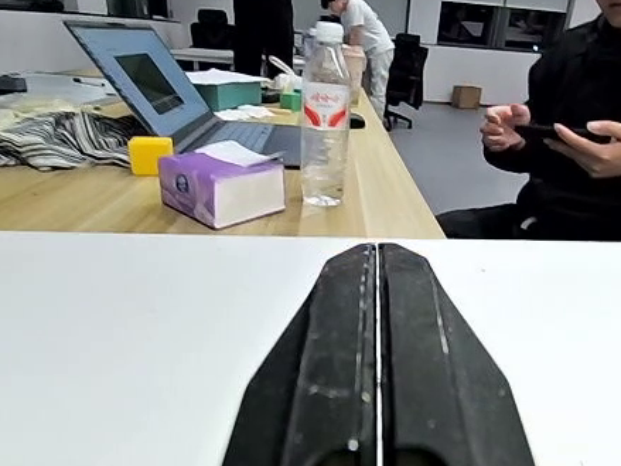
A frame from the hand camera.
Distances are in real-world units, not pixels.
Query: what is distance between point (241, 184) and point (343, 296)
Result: Around 44.7cm.
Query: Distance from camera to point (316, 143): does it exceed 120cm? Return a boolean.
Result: False
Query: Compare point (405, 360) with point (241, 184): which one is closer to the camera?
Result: Point (405, 360).
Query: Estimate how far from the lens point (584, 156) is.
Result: Around 66.8cm.
